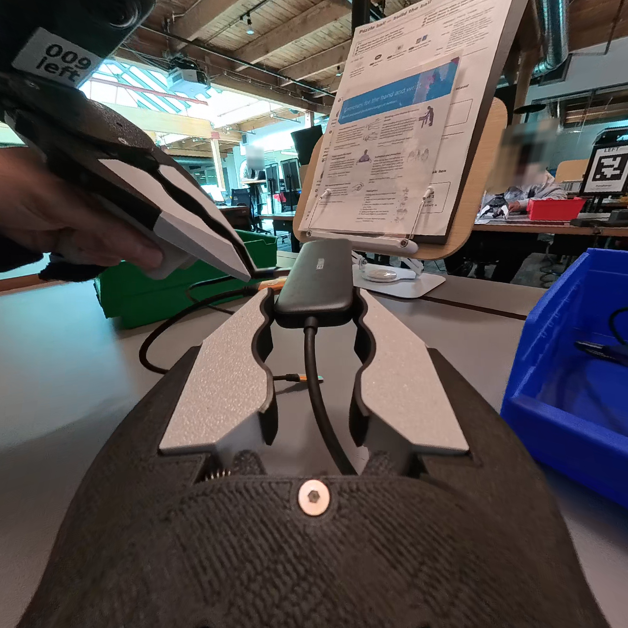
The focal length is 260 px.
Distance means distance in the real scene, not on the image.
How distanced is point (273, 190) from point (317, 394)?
344.3 cm

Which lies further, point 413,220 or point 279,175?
point 279,175

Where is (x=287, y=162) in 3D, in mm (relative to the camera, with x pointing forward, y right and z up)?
(2855, -289, 1639)

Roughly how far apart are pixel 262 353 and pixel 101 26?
199mm

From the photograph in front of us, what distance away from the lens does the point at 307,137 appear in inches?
74.19

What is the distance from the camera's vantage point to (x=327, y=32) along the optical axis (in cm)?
470.5

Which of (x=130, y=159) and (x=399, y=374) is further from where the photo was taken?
(x=130, y=159)

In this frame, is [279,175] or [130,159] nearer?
[130,159]

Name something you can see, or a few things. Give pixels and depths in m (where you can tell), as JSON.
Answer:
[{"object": "document stand", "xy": [489, 157]}, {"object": "green bin", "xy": [186, 288]}, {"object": "loose orange-tipped plug", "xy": [299, 377]}, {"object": "hub", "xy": [316, 271], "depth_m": 0.154}]

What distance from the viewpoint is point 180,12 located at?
398.4 cm

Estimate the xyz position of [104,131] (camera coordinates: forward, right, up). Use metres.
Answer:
(0.159, -0.126, 0.110)

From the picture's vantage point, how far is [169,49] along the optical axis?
443.0cm

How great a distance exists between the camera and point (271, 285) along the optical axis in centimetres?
16.7

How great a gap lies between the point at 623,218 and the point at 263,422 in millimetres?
1833

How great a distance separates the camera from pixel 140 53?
413.5cm

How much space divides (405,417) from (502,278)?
222.4 centimetres

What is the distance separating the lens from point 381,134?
0.458 m

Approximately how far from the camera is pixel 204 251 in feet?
0.549
